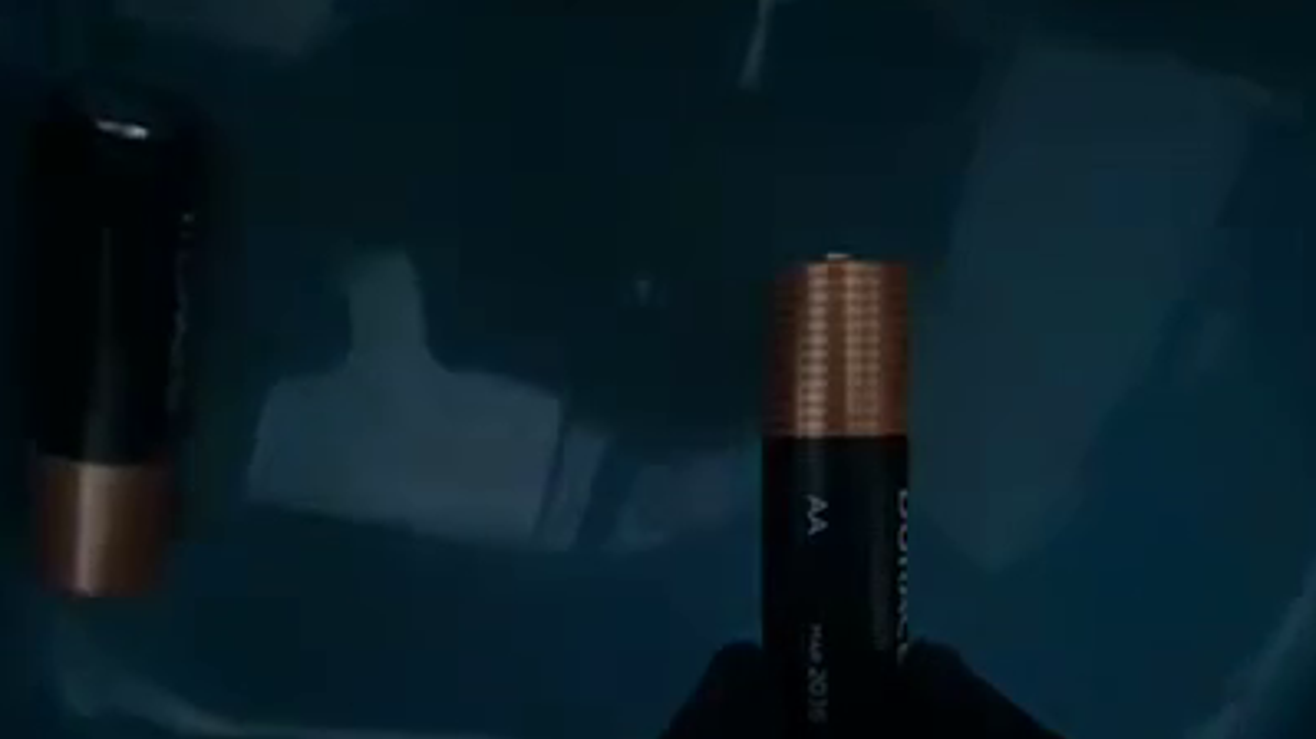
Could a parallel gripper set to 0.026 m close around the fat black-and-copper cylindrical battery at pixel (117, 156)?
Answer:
Yes
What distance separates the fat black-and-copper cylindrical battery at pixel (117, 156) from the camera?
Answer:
10.3 cm
